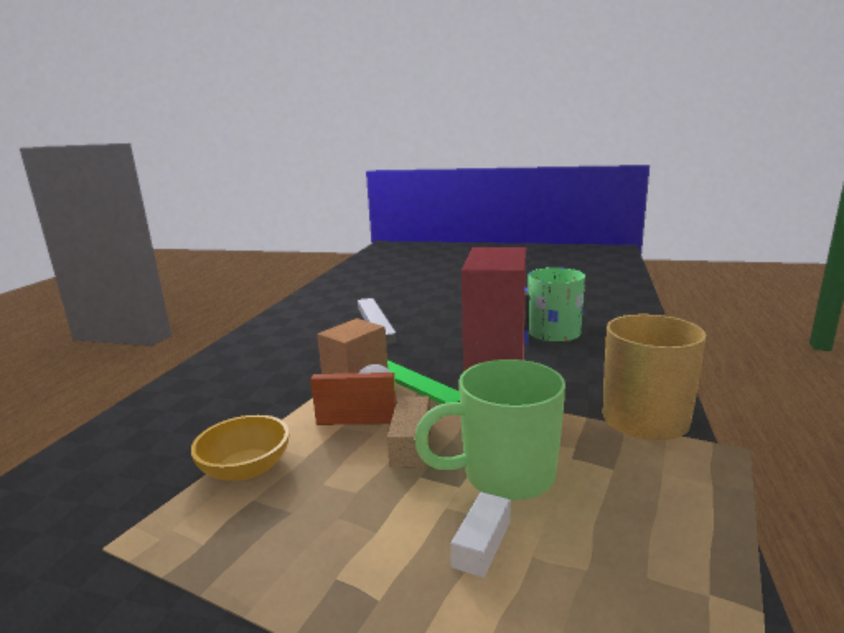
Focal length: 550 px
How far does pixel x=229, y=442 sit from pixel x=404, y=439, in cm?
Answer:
About 17 centimetres
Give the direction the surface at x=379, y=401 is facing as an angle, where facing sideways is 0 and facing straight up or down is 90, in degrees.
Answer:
About 0 deg
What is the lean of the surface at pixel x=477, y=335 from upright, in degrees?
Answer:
About 0 deg
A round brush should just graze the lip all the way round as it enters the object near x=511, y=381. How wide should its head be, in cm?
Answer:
About 8 centimetres
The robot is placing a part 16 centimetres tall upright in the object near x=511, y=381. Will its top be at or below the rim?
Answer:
Nope
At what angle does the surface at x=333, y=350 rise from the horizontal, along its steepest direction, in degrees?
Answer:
About 89 deg
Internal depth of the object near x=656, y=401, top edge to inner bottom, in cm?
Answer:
About 9 centimetres
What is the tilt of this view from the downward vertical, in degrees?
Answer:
About 70 deg
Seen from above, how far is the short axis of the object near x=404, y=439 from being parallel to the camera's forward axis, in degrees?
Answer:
About 85 deg
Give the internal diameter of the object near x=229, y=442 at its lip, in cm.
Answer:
About 8 centimetres
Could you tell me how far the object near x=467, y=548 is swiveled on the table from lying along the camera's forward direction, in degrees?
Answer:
About 27 deg
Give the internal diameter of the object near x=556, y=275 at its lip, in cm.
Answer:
About 7 centimetres
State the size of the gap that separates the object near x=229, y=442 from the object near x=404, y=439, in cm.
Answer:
About 9 centimetres
